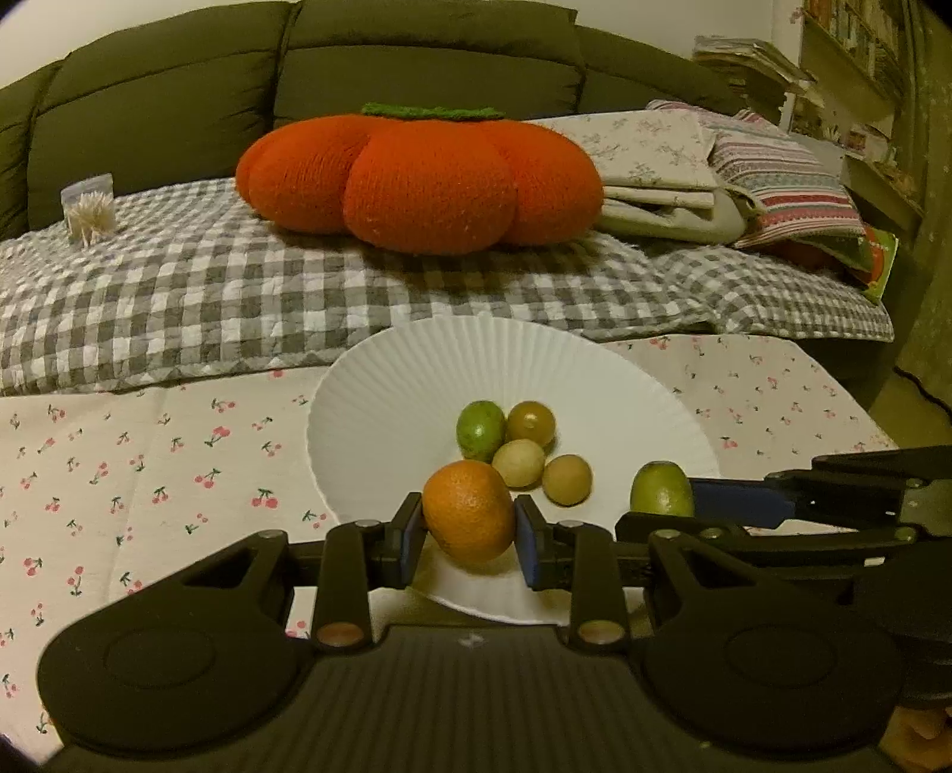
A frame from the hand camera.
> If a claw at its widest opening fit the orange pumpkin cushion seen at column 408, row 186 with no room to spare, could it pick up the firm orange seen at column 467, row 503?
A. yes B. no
A.
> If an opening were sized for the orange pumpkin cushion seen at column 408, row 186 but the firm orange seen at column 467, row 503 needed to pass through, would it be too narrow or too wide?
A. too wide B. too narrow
A.
